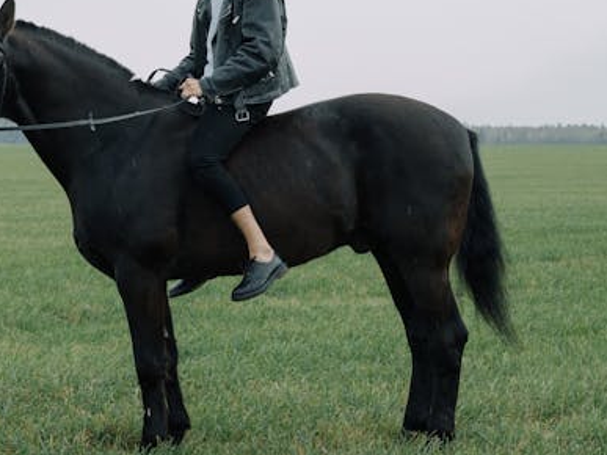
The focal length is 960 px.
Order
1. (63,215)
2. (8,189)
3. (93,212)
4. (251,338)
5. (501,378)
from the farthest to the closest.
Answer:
(8,189) > (63,215) > (251,338) > (501,378) > (93,212)

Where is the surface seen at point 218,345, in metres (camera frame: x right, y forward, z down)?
(-0.87, 9.80, 1.20)

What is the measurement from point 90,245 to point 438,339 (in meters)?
2.47

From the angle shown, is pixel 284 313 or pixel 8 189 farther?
pixel 8 189

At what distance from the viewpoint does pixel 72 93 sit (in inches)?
246

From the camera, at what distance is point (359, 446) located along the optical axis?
256 inches

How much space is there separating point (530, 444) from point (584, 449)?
0.33m

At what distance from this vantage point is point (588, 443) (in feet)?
22.0

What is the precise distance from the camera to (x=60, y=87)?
622cm

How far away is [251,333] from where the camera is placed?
1044cm

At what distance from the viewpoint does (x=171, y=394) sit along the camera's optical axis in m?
6.71

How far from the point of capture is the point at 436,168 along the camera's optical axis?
6659 mm

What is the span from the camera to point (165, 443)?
250 inches

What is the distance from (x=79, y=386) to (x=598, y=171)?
192 ft

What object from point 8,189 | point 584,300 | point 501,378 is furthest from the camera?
point 8,189

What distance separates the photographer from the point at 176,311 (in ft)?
39.6

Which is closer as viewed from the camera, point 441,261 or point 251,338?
point 441,261

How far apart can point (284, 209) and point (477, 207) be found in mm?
1690

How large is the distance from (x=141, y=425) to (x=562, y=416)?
3.08 meters

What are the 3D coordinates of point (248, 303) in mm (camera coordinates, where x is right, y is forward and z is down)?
(-729, 12707, 999)

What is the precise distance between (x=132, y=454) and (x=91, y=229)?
1.46 metres

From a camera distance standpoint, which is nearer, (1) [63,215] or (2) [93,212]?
(2) [93,212]

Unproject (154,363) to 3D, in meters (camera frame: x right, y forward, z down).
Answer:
(-0.96, 6.21, 0.88)
